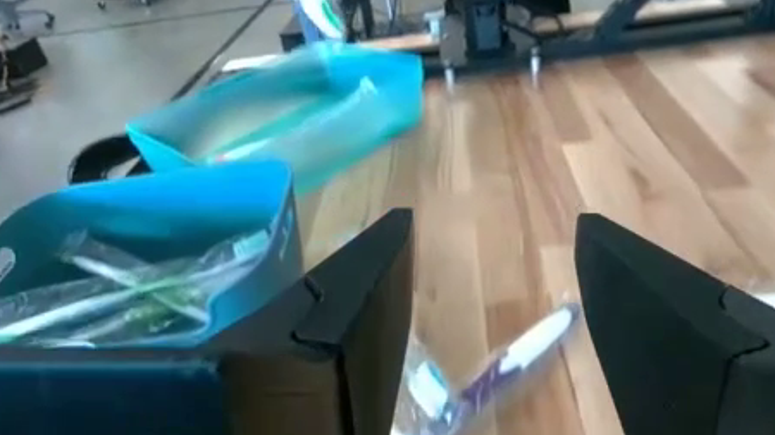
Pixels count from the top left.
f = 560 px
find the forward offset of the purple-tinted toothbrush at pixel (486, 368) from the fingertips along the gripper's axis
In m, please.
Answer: 0.160 m
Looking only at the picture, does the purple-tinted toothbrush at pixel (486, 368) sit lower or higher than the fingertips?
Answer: Lower
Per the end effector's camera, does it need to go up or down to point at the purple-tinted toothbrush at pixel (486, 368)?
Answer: Down
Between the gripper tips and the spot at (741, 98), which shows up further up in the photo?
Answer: The spot at (741, 98)
